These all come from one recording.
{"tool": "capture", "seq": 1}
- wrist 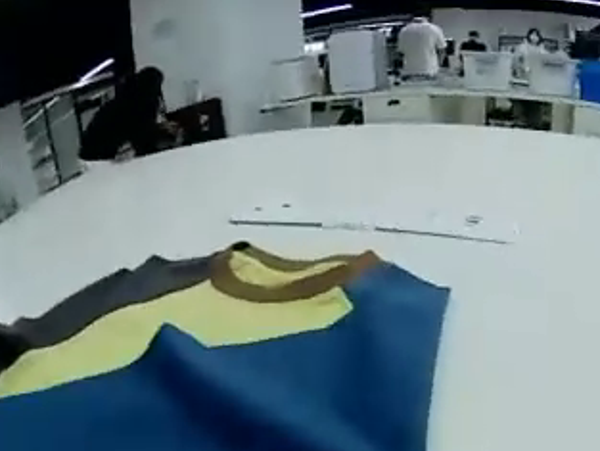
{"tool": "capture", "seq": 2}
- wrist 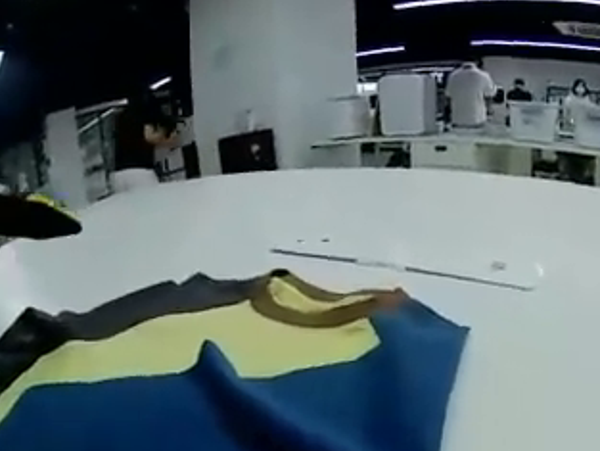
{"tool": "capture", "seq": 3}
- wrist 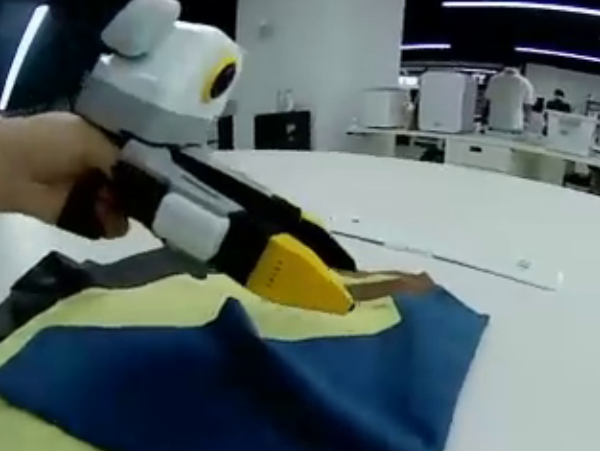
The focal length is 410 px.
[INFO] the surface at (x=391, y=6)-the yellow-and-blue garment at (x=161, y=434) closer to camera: the yellow-and-blue garment at (x=161, y=434)
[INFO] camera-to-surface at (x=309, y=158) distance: 110cm
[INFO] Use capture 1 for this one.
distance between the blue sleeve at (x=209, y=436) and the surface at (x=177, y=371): 4cm
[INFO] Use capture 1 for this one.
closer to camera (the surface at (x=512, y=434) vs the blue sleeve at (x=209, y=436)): the surface at (x=512, y=434)
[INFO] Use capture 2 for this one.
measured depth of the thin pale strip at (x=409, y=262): 37cm
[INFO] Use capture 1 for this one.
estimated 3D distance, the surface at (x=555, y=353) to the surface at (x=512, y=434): 6cm
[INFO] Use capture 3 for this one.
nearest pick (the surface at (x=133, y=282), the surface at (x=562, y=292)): the surface at (x=562, y=292)
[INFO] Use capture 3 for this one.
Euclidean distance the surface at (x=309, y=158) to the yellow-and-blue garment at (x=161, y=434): 98cm
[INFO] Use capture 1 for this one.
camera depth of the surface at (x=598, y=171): 45cm
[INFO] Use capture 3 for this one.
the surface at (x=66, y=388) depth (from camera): 21cm
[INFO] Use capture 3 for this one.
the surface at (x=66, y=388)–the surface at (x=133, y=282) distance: 15cm
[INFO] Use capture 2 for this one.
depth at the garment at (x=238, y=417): 18cm
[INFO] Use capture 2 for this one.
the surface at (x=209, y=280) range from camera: 40cm
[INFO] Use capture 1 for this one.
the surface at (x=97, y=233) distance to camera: 58cm
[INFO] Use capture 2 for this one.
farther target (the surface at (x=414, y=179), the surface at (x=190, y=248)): the surface at (x=414, y=179)
